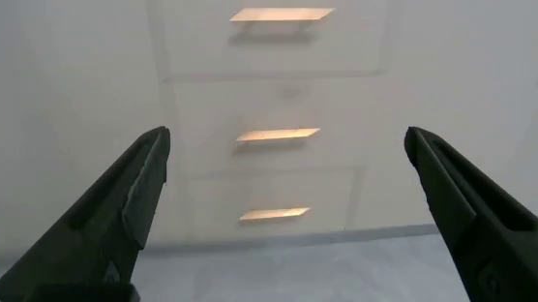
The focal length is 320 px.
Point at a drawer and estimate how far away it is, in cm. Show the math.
Pixel: (217, 46)
Endpoints: (161, 24), (384, 24)
Size in pixels = 384 − 161 = 223 px
Actual size ≈ 36.2 cm
Depth = focal length × actual size / size in pixels = 320 × 36.2 / 223 = 51.9 cm
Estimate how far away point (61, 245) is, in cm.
7.9
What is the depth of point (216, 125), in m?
0.594
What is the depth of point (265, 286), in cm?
77.4
